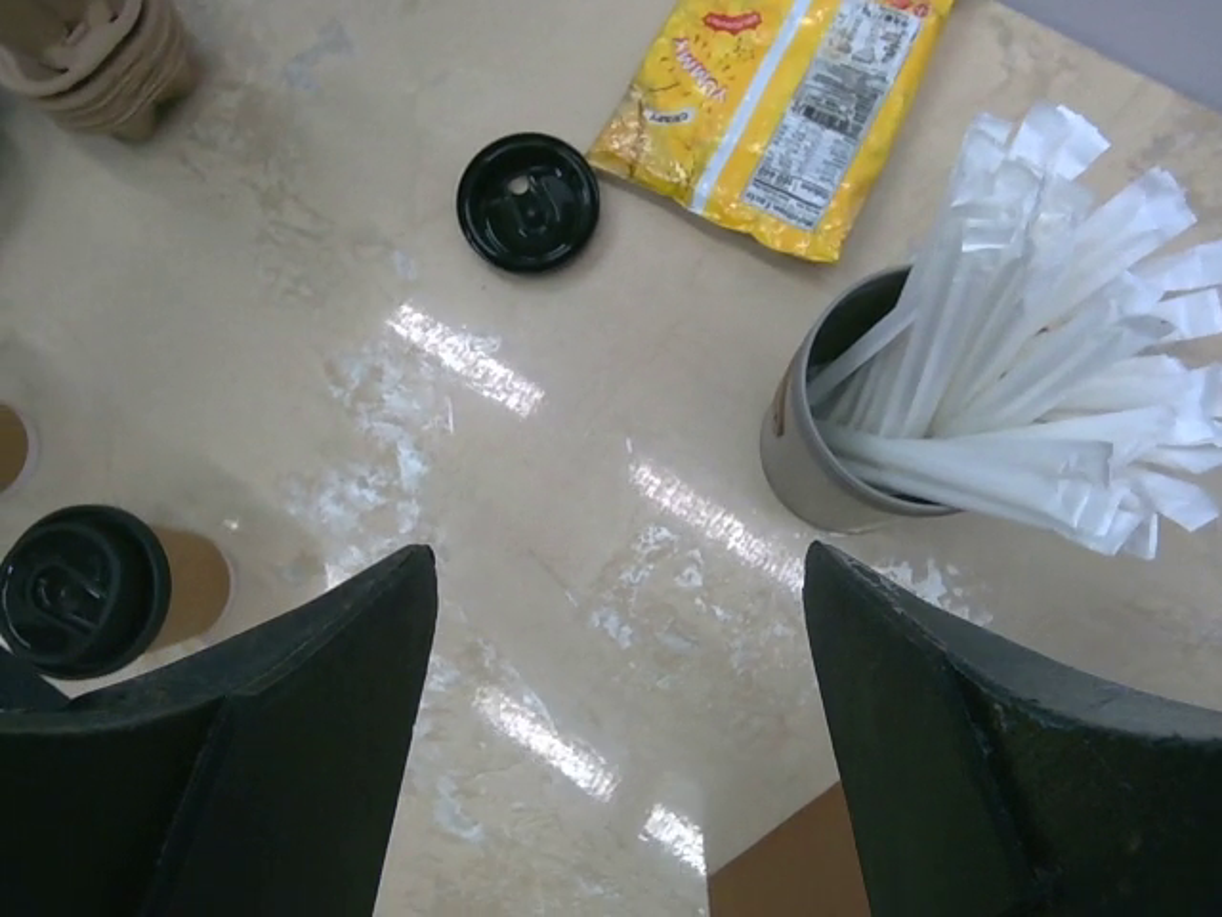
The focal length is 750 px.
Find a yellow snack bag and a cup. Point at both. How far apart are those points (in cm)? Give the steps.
Yellow snack bag: pixel (760, 113), depth ≈ 45.9 cm
Cup: pixel (104, 587), depth ≈ 37.1 cm
Offset in the image plane ≈ 44.2 cm
Depth offset = 45.9 - 37.1 = 8.8 cm
Total distance = √(offset in the image plane² + depth offset²) = √(44.2² + 8.8²) = 45.1 cm
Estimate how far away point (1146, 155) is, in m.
0.47
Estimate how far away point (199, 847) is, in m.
0.07
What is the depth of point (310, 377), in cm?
48.6
